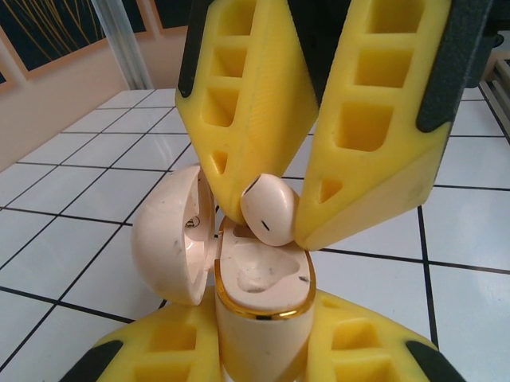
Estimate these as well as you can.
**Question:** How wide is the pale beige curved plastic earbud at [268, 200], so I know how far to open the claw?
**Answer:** Approximately 1.4 centimeters.

